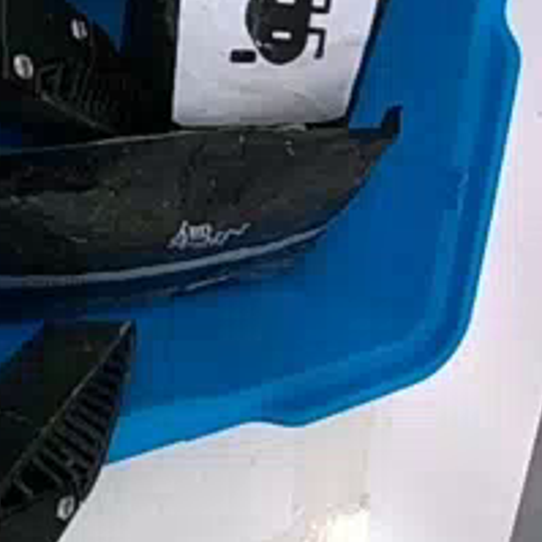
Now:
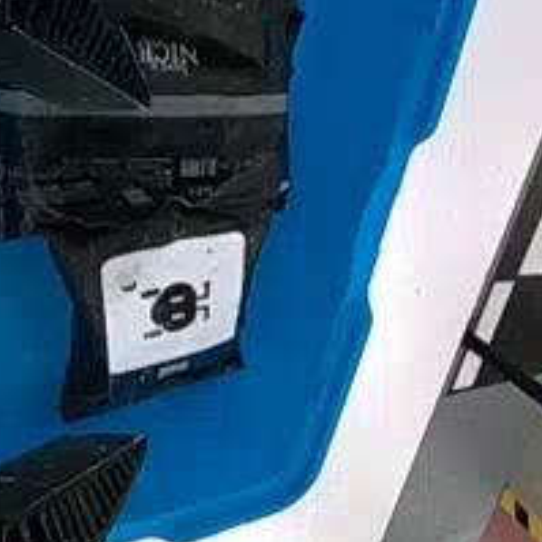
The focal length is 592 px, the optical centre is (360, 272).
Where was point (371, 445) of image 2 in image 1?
[506, 336]
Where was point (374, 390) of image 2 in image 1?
[503, 257]
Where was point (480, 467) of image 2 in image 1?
out of view
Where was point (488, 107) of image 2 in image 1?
out of view
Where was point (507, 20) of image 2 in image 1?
out of view
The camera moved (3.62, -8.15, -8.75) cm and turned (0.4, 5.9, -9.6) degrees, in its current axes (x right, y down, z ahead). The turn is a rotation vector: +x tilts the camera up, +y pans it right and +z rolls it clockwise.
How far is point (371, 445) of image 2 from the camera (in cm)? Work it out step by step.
Match in image 1: (506, 336)
Lens distortion: small
Corrected for the turn = (506, 336) rotated by (-0.4, -5.9, 9.6) degrees = (430, 357)
Shift in y = 357 - 445 = -88 px
Pixels from centre = 357 - 272 = 85 px
Depth = (focal length · move down - pixels from centre · move ahead) / shift = (592 · (-8.15) - 85 · (-8.75)) / (-88) = (-4824.8 - (-743.75)) / (-88) = -4081.05 / (-88) = 46.4 cm
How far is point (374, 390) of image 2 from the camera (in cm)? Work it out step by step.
Match in image 1: (503, 257)
Lens distortion: small
Corrected for the turn = (503, 257) rotated by (-0.4, -5.9, 9.6) degrees = (440, 280)
Shift in y = 280 - 390 = -110 px
Pixels from centre = 280 - 272 = 8 px
Depth = (focal length · move down - pixels from centre · move ahead) / shift = (592 · (-8.15) - 8 · (-8.75)) / (-110) = (-4824.8 - (-70)) / (-110) = -4754.8 / (-110) = 43.2 cm
